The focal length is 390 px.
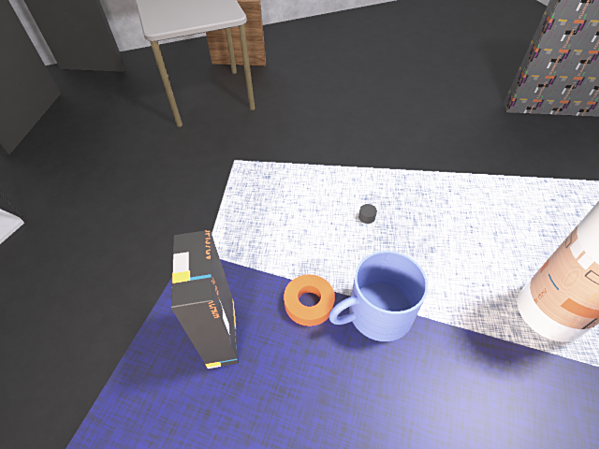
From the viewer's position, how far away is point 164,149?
1850 millimetres

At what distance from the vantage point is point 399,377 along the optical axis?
0.482 m

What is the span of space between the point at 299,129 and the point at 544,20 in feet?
3.764

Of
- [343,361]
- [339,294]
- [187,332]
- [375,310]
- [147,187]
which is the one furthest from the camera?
[147,187]

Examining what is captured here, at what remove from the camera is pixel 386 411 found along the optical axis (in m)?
0.458

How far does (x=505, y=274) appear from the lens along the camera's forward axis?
1.871 ft

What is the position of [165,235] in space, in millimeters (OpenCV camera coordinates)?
(-527, 42, 1530)

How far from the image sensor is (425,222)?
634 mm

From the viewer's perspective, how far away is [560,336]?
0.496 m

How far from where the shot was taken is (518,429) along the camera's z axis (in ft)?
1.454

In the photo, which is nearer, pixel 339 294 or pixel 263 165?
pixel 339 294

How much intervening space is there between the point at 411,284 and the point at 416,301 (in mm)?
23

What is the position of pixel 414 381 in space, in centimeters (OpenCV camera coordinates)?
(14.1, 19.2, 47.9)

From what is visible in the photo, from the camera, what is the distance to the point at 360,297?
0.464 m

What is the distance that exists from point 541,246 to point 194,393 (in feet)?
1.783

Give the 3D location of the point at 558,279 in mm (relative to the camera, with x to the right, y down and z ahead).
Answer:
(300, 63, 452)

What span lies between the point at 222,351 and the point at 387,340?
0.689 feet

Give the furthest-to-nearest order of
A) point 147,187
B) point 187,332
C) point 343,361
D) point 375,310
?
point 147,187 > point 343,361 > point 375,310 > point 187,332

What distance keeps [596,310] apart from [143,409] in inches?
21.02

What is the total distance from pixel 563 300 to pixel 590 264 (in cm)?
6.8

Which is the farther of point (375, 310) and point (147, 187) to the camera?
point (147, 187)

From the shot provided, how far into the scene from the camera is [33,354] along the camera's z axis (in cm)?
124.0
